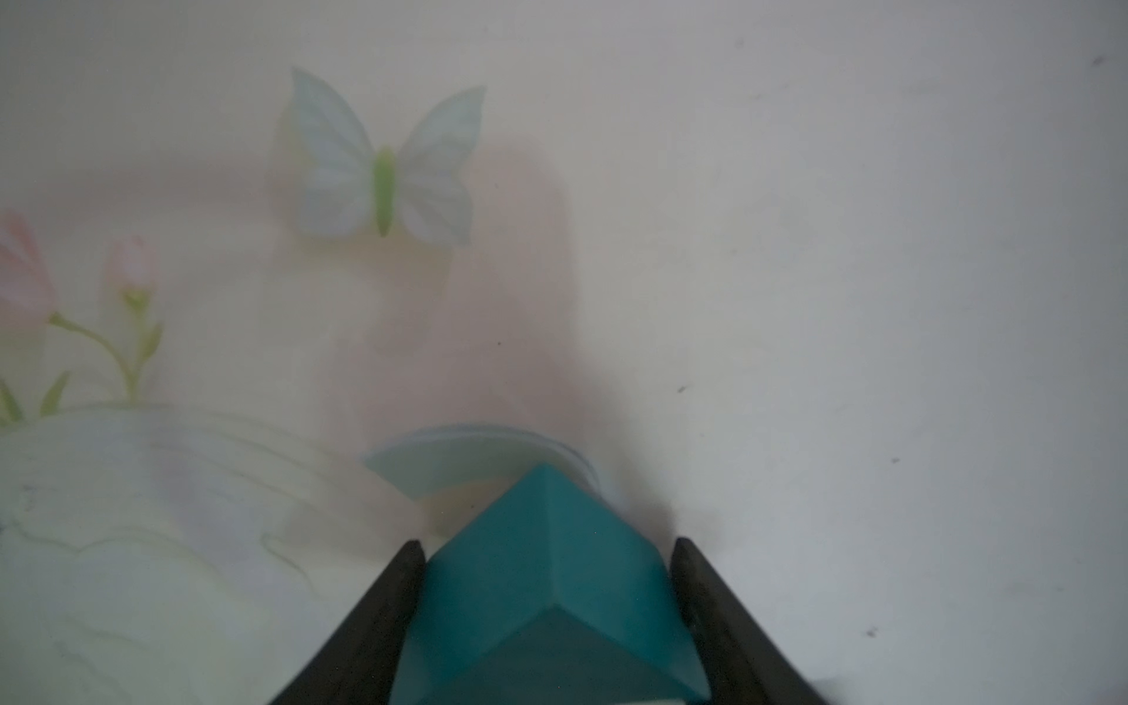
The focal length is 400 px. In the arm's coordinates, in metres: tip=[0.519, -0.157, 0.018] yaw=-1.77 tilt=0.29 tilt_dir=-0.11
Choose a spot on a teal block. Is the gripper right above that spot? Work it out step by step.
Teal block: pixel (546, 620)
Where the gripper would land: (553, 548)
Gap right in the picture ~ 0.001 m
Gap up in the picture ~ 0.012 m (as if seen from straight overhead; perspective puts the point's pixel below the landing spot)
Picture right, in the arm's axes = (cos(yaw), sin(yaw)) = (cos(-1.77), sin(-1.77)) = (-0.198, -0.980)
Picture up, in the arm's axes = (-sin(yaw), cos(yaw)) = (0.980, -0.198)
Move = gap right * picture right + gap up * picture up = 0.001 * (-0.198, -0.980) + 0.012 * (0.980, -0.198) = (0.012, -0.003) m
Target = tip + move = (0.519, -0.157) + (0.012, -0.003) = (0.531, -0.160) m
Distance to move = sqrt(0.012**2 + (-0.003)**2) = 0.012 m
Lined up (within 0.02 m)? 0.012 < 0.02, so yes
